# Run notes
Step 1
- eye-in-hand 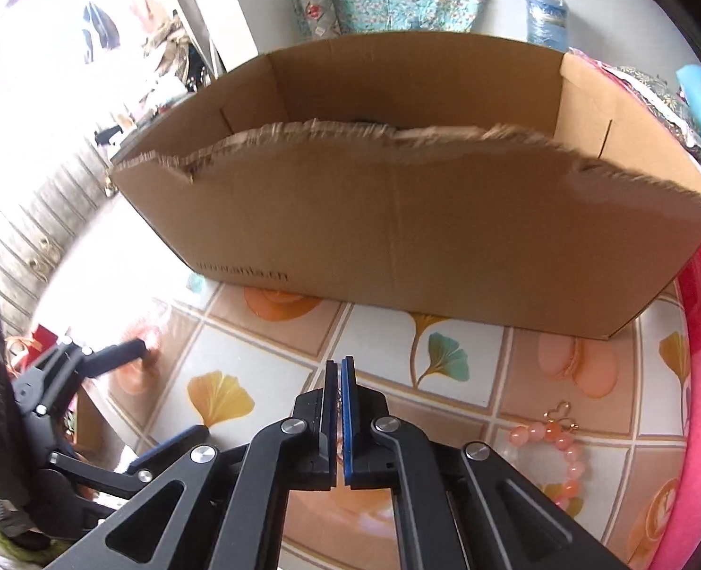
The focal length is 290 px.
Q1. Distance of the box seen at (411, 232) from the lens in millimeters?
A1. It's about 105 millimeters away.

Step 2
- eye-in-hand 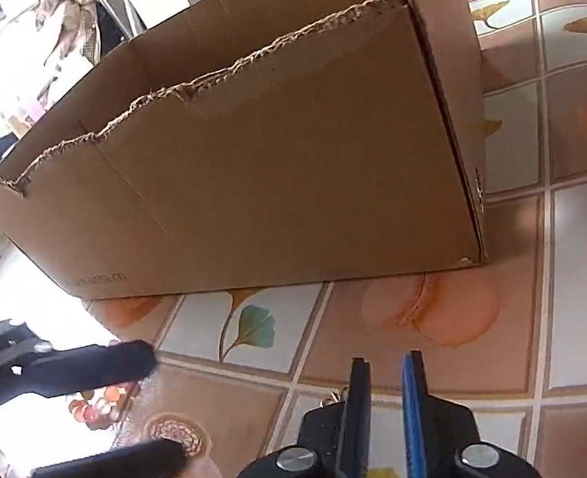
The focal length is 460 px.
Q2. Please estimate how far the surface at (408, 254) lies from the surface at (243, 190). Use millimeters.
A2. Approximately 71 millimeters.

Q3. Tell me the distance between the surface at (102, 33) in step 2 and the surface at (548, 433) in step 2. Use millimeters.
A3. Straight line: 2233 millimeters.

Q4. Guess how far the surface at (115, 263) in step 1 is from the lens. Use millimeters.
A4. Approximately 252 millimeters.

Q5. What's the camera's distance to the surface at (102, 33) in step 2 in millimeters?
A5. The depth is 1841 millimeters.

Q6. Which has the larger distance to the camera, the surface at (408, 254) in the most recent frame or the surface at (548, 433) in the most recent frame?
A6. The farther one is the surface at (408, 254) in the most recent frame.

